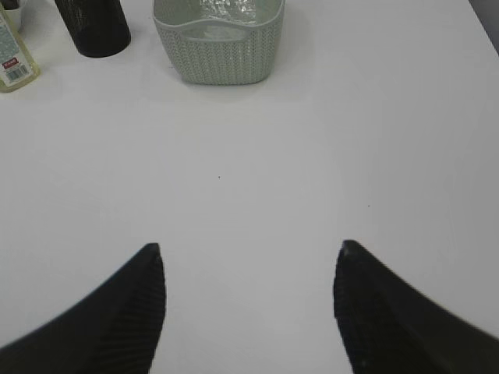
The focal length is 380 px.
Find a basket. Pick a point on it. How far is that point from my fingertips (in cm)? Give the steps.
Where the fingertips would meet: at (247, 252), depth ≈ 12.1 cm
Basket: at (219, 42), depth ≈ 42.8 cm
Forward = object depth - fingertip depth = 42.8 - 12.1 = 30.7 cm
Right of the fingertips ≈ -3.4 cm
Down from the fingertips ≈ -17.0 cm
Straight-line distance = sqrt(forward^2 + right^2 + down^2) = sqrt(30.7^2 + (-3.4)^2 + (-17.0)^2) = 35.3 cm
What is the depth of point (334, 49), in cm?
53.0
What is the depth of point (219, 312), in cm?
32.5
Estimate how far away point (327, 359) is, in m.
0.301
